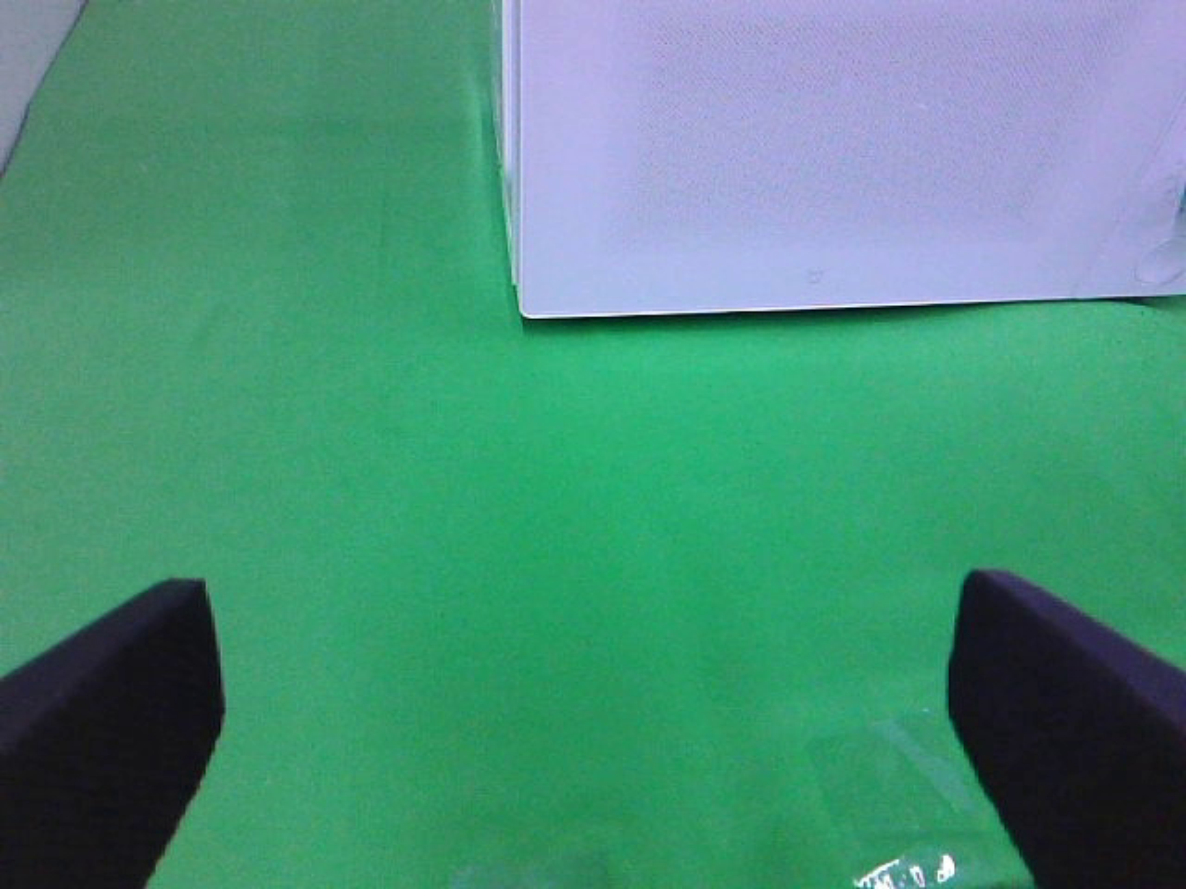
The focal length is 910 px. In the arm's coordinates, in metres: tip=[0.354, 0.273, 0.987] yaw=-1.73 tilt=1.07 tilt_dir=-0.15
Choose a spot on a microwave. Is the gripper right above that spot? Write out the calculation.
Microwave: at (723, 156)
Where the gripper would land: below the picture
Offset right in the picture ≈ 0.069 m
Offset up in the picture ≈ 0.331 m
Picture right, in the arm's axes = (cos(yaw), sin(yaw)) = (cos(-1.73), sin(-1.73)) = (-0.159, -0.987)
Picture up, in the arm's axes = (-sin(yaw), cos(yaw)) = (0.987, -0.159)
Move = offset right × picture right + offset up × picture up = 0.069 × (-0.159, -0.987) + 0.331 × (0.987, -0.159) = (0.316, -0.121) m
Goal = tip + move = (0.354, 0.273) + (0.316, -0.121) = (0.670, 0.152) m
Length of the move = √(0.316² + (-0.121)²) = 0.338 m
Lined up (within 0.02 m)? 0.338 ≥ 0.02, so no
